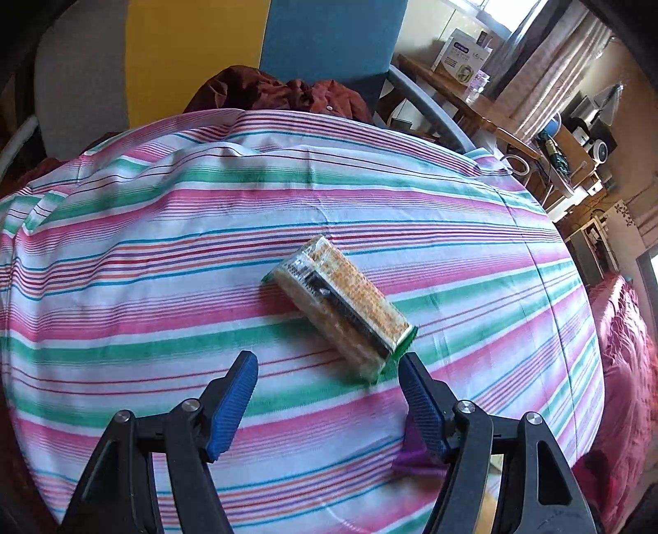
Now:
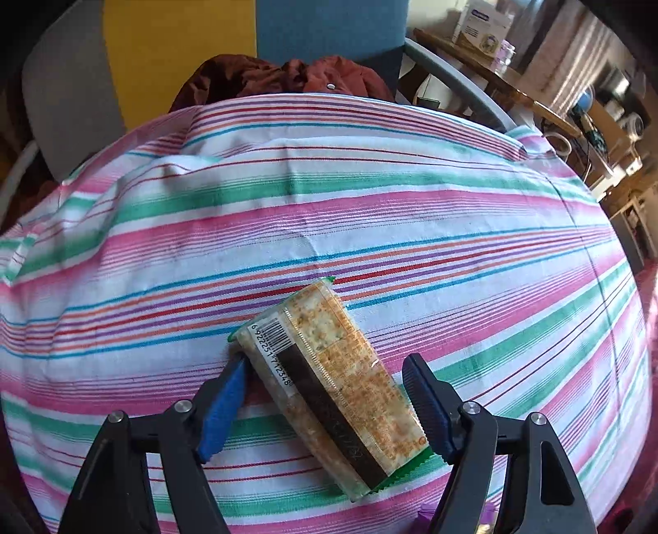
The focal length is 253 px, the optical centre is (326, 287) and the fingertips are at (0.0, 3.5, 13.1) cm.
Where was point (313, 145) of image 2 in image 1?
[325, 152]
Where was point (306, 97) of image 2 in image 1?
[319, 117]
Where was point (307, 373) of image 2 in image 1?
[327, 284]
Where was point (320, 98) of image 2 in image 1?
[328, 119]
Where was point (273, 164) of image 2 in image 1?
[300, 161]
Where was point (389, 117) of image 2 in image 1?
[373, 138]
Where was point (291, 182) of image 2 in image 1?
[310, 175]
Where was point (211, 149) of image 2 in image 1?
[250, 143]
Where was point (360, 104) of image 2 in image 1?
[355, 127]
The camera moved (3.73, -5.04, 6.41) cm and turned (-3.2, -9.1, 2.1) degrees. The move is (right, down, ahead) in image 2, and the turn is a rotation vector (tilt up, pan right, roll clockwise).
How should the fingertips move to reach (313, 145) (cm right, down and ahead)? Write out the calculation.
In image 1: (325, 152)
Lens distortion: large, but it mostly cancels out here
Without the rotation = (325, 152) rotated by (3.2, 9.1, -2.1) degrees = (361, 131)
Parallax in x = 361 − 313 = 48 px
Pixels from centre = 361 − 326 = 35 px
Depth = (focal length × move right − pixels from centre × move ahead) ÷ parallax = (253 × 3.73 − 35 × 6.41) ÷ 48 = (943.69 − 224.35) ÷ 48 = 719.34 ÷ 48 = 15.0 cm
Right of the camera ≈ -0.9 cm
Down from the camera ≈ -9.5 cm
Offset = (right, down, depth) − fingertips = (-0.9, -9.5, 15.0) − (0.0, 3.5, 13.1) = (-0.9, -13.0, 1.9) cm
Is that point where the fingertips would close? no
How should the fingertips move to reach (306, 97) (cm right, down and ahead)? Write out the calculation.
In image 1: (319, 117)
Lens distortion: large, but it mostly cancels out here
Without the rotation = (319, 117) rotated by (3.2, 9.1, -2.1) degrees = (353, 94)
Parallax in x = 353 − 306 = 47 px
Pixels from centre = 353 − 326 = 27 px
Depth = (focal length × move right − pixels from centre × move ahead) ÷ parallax = (253 × 3.73 − 27 × 6.41) ÷ 47 = (943.69 − 173.07) ÷ 47 = 770.62 ÷ 47 = 16.4 cm
Right of the camera ≈ -1.7 cm
Down from the camera ≈ -15.6 cm
Offset = (right, down, depth) − fingertips = (-1.7, -15.6, 16.4) − (0.0, 3.5, 13.1) = (-1.7, -19.1, 3.3) cm
Is that point where the fingertips would close? no
